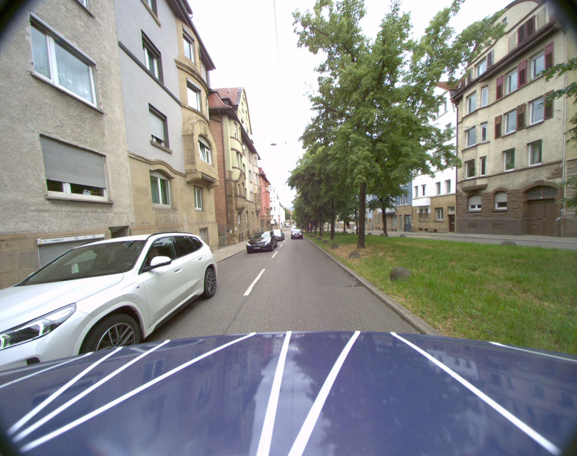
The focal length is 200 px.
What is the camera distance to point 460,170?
833 inches

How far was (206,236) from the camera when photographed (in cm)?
1539

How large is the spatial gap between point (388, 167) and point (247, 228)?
2274 centimetres

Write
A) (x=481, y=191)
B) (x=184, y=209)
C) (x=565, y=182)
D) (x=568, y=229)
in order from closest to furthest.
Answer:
(x=565, y=182) < (x=184, y=209) < (x=568, y=229) < (x=481, y=191)

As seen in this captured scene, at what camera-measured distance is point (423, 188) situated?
27.3 metres

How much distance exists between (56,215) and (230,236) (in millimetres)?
16553

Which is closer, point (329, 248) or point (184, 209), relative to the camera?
point (329, 248)

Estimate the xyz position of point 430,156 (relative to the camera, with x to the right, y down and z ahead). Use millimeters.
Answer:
(5275, -2754, 7568)

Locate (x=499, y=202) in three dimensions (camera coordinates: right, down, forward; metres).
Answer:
(18.28, -2.40, 17.65)

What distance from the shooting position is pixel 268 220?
49244mm

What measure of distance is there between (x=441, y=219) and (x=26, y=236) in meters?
31.8

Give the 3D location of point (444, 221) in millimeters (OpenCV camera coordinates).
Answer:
(18646, -1094, 24340)

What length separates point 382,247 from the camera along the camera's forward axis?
7.95 m

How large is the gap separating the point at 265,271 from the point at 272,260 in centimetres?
246

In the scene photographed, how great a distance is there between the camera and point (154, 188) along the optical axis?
1061 cm

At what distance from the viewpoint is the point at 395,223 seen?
3591 cm

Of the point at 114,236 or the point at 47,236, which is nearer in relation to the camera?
the point at 47,236

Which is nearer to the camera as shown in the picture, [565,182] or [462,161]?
[565,182]

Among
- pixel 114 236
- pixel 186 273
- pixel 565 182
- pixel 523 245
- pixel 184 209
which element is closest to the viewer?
pixel 186 273

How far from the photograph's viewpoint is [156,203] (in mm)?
10335

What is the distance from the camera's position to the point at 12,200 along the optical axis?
15.9 feet

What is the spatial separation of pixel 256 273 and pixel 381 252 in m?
4.71

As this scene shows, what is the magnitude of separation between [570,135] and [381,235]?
25.0 feet
